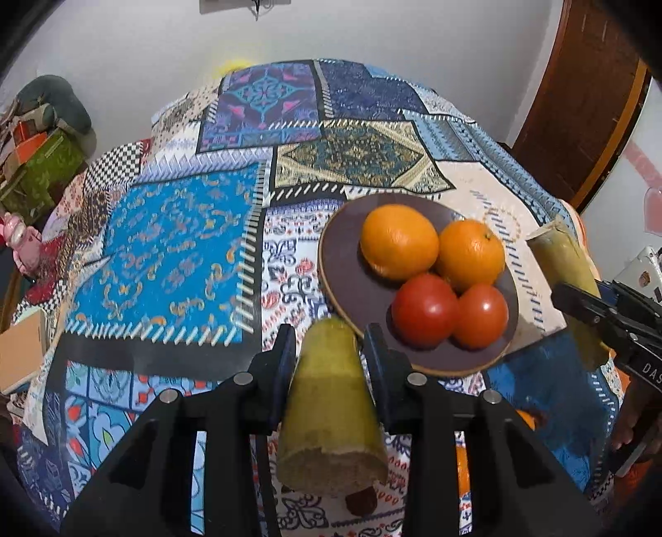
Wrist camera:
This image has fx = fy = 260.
Question: Locate the dark round plate with one point.
Answer: (335, 264)

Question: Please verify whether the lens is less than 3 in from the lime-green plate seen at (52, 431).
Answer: not found

Question: What's the depth to the surface at (372, 343)?
Answer: 4.0 in

Question: i need the depth for the surface at (543, 317)
Answer: 7.9 in

